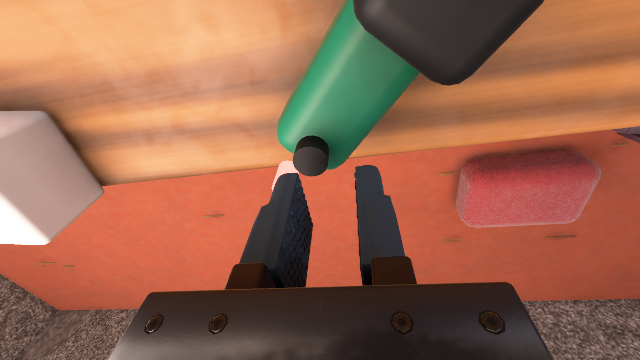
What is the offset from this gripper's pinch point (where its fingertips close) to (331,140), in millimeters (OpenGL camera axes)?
(0, 32, -16)

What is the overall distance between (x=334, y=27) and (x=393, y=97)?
0.04m

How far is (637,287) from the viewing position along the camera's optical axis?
1567mm

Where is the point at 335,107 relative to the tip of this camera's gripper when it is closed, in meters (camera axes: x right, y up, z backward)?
(0.002, 0.048, -0.004)

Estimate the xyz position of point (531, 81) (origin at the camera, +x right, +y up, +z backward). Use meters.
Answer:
(0.141, 0.066, -0.172)

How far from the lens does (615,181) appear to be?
1.12 metres

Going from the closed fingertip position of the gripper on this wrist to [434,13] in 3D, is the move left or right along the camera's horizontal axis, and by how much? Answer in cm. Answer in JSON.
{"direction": "right", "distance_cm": 2.9}

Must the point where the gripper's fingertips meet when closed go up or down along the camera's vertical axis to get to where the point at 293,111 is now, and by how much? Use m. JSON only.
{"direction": "up", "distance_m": 0.048}

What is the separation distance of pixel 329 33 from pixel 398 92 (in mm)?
45

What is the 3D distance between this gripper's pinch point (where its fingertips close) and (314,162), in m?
0.02

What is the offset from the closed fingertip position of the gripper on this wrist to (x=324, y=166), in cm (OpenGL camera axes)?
(-0.4, 1.7, -1.3)

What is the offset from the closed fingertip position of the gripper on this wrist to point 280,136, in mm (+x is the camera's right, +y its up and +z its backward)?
(-30, 36, -23)

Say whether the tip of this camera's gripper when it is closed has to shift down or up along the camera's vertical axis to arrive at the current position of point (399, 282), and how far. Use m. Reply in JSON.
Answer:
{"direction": "down", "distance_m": 0.018}

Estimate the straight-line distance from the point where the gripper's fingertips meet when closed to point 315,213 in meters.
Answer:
1.25

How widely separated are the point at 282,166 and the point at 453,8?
13.4 centimetres

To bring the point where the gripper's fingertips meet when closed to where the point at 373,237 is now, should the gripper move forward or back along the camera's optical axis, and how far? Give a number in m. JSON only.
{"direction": "back", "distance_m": 0.048}

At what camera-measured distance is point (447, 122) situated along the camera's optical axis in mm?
193

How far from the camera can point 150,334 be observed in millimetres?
63

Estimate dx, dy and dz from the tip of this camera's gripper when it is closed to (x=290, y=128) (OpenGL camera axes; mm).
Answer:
(-23, 39, -16)

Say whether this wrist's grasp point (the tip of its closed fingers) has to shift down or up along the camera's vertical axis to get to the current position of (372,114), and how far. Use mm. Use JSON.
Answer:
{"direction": "up", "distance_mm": 45}
